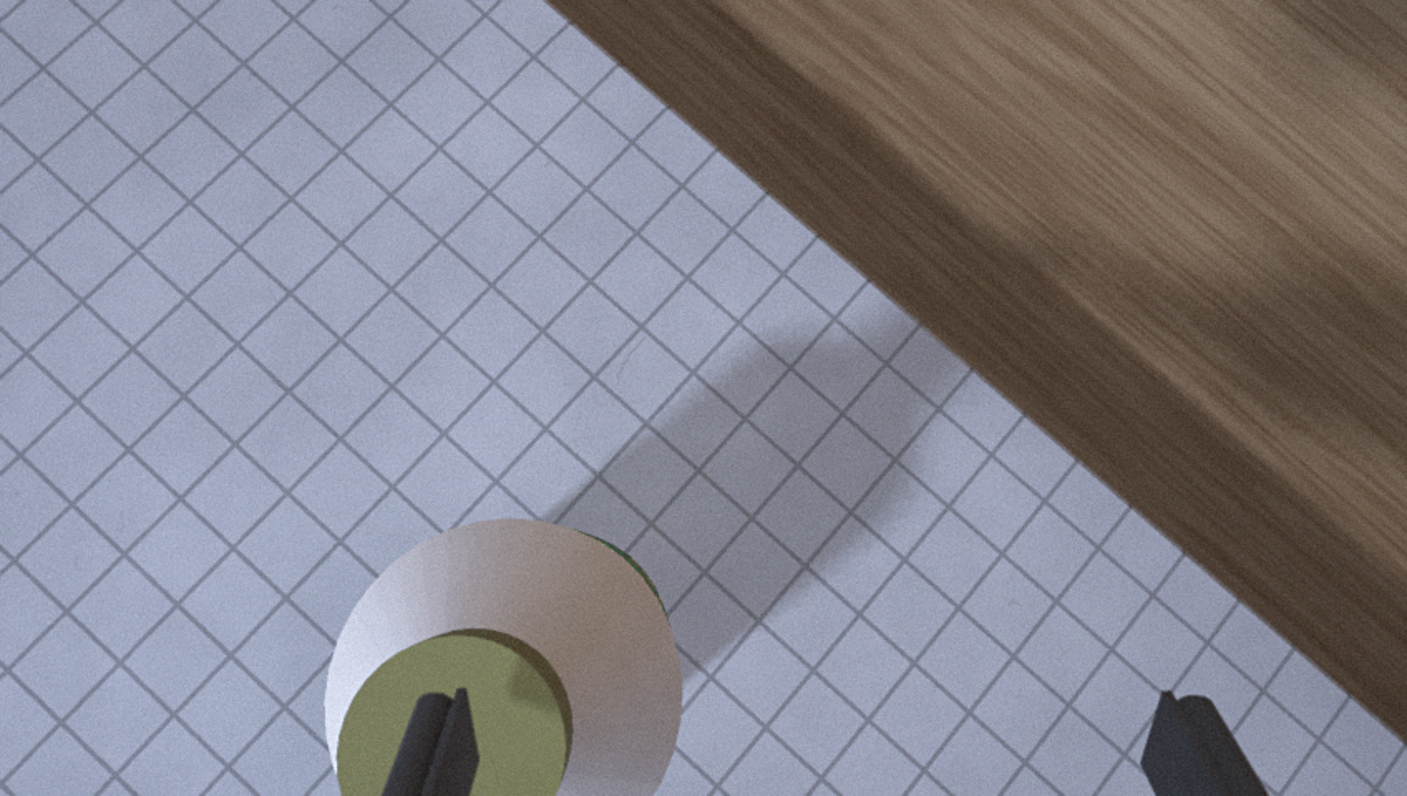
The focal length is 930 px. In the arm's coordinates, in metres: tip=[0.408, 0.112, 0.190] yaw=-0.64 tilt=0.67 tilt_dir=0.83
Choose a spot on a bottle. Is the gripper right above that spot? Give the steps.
Bottle: at (506, 677)
Going straight down, the gripper lands at: (709, 620)
Offset right in the picture ≈ -0.038 m
Offset up in the picture ≈ 0.004 m
Picture right, in the arm's axes = (cos(yaw), sin(yaw)) = (cos(-0.64), sin(-0.64)) = (0.802, -0.597)
Picture up, in the arm's axes = (-sin(yaw), cos(yaw)) = (0.597, 0.802)
Move = offset right × picture right + offset up × picture up = -0.038 × (0.802, -0.597) + 0.004 × (0.597, 0.802) = (-0.028, 0.026) m
Goal = tip + move = (0.408, 0.112) + (-0.028, 0.026) = (0.380, 0.138) m
Length of the move = √((-0.028)² + 0.026²) = 0.038 m
Lined up (within 0.02 m)? 0.038 ≥ 0.02, so no
